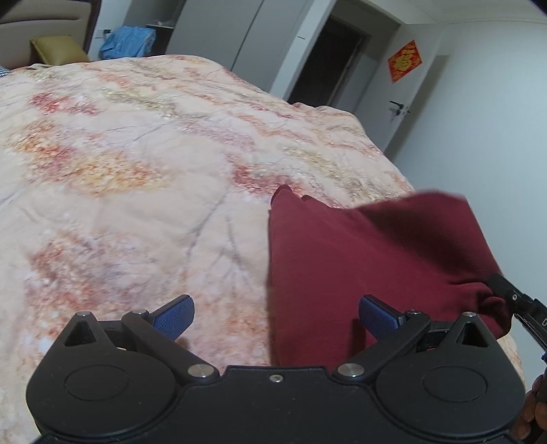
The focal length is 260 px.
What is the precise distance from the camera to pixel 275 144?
56.5cm

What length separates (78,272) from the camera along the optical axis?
0.484 feet

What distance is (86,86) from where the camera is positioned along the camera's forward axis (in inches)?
18.10

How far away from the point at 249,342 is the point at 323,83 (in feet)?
14.963

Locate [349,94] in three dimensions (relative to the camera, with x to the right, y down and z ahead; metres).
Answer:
(1.142, -2.250, 3.548)

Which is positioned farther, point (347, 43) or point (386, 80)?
point (347, 43)

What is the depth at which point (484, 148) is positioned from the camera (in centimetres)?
133.2

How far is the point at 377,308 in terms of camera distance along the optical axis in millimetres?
119

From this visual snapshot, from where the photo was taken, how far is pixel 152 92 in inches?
22.95

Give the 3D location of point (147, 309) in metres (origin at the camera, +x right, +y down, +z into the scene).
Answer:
(-0.094, 0.053, 0.162)

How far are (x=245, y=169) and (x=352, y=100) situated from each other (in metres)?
3.962

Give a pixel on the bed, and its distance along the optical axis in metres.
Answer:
(137, 171), 0.279 metres

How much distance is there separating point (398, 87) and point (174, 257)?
2562 millimetres

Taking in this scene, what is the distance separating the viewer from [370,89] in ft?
7.865

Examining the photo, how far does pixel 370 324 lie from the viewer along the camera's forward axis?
124 millimetres

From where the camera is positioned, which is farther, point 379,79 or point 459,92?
point 379,79

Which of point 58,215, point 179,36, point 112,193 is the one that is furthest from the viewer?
point 179,36

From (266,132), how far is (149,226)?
487 mm
